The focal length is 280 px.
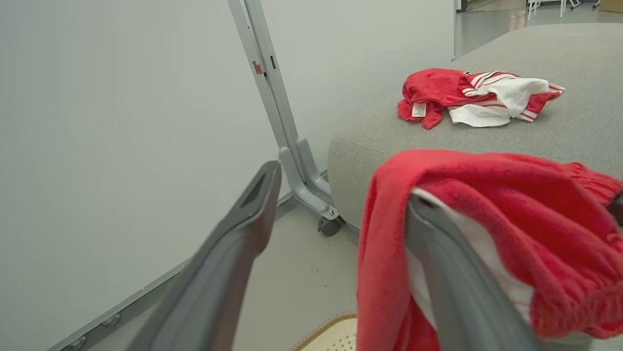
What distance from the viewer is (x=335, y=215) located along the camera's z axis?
81.9 centimetres

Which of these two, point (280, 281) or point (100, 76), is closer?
point (100, 76)

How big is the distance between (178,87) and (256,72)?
8.00 inches

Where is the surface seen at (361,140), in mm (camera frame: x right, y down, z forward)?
(107, -74, 589)

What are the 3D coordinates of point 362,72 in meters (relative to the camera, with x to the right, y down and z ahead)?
(0.183, -0.366, 0.973)

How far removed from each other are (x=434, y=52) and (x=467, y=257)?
1349mm

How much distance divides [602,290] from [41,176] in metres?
0.790

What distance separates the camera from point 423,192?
86 mm

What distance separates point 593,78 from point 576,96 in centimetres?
11.6

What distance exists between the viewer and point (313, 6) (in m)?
0.786

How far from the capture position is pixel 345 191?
65.4cm

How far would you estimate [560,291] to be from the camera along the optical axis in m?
0.085

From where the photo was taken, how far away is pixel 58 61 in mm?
521

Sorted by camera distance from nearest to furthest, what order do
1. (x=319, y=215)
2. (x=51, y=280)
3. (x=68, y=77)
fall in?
1. (x=68, y=77)
2. (x=51, y=280)
3. (x=319, y=215)

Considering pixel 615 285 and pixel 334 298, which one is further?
pixel 334 298

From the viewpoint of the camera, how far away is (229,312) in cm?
6.7

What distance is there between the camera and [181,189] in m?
0.737

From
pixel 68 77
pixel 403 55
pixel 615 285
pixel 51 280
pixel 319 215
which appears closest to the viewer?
pixel 615 285

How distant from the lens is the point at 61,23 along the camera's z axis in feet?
1.655

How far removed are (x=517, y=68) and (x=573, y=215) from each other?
0.717 metres

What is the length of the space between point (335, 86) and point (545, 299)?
90.3cm

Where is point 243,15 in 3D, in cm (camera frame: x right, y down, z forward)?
(-17.2, -40.3, 69.2)

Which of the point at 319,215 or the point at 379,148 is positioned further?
the point at 319,215
